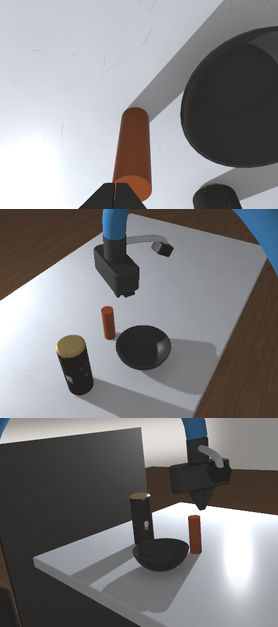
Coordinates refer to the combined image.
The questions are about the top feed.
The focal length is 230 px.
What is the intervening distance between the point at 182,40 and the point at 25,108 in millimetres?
164

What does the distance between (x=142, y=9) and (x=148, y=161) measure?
0.12m

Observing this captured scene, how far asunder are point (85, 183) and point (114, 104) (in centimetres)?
11.9

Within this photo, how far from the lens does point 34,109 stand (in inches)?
9.16

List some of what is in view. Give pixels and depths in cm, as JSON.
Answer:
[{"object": "cylinder", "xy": [134, 153], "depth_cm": 17.2}, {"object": "bowl", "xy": [235, 102], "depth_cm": 22.1}]

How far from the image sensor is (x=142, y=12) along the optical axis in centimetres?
18.6

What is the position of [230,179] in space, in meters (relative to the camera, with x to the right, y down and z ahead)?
(0.109, 0.089, 0.278)

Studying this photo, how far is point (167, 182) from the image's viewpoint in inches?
11.09

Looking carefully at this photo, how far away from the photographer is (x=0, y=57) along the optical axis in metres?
0.21

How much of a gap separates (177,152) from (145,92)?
0.08 m

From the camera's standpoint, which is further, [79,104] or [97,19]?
[79,104]

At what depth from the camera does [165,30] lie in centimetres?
19.3

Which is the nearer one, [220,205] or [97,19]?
[97,19]

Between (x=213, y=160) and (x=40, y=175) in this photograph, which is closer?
(x=213, y=160)

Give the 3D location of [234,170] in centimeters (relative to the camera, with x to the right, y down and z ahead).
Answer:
(11.0, 7.6, 27.0)

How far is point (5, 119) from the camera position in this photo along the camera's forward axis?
239mm

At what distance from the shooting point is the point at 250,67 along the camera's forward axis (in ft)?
0.67

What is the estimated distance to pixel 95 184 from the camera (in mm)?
285
